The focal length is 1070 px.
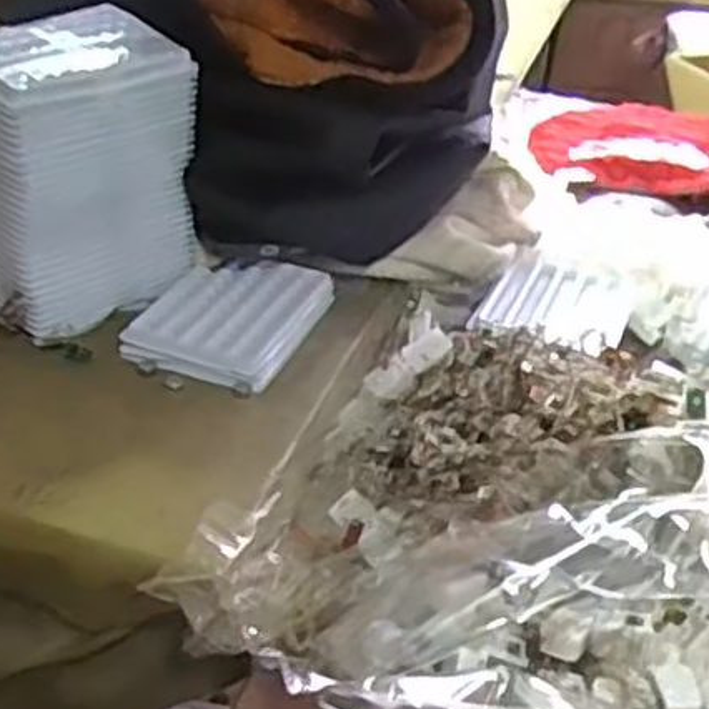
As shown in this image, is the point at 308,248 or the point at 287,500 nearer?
the point at 287,500

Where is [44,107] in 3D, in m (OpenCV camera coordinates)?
(-0.167, -0.133, 0.575)

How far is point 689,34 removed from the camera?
232.4cm

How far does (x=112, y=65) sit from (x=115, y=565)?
0.293 meters

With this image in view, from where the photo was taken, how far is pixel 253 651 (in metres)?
0.499

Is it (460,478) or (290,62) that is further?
(290,62)

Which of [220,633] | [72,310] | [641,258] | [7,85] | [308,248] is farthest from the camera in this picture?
[641,258]

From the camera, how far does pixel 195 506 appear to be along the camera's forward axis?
1.677ft

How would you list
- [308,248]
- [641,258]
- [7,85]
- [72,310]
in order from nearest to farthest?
[7,85] → [72,310] → [308,248] → [641,258]

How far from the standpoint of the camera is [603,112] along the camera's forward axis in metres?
1.168

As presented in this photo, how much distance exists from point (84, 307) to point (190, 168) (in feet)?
0.359

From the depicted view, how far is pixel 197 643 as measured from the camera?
1.610ft

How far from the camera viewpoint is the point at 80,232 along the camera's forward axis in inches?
24.42

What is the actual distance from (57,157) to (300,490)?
22.8 cm

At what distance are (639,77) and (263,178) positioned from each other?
7.488 feet

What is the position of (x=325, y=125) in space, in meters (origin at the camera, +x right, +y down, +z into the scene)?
(-0.018, -0.139, 0.657)

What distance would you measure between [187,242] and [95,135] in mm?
101

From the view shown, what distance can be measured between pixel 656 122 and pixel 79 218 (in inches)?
29.05

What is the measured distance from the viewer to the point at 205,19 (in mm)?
664

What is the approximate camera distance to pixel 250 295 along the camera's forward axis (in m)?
0.681

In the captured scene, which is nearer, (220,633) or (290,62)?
(220,633)

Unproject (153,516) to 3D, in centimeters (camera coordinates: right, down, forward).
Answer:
(-9.5, 7.7, 50.3)

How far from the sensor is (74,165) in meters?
0.603
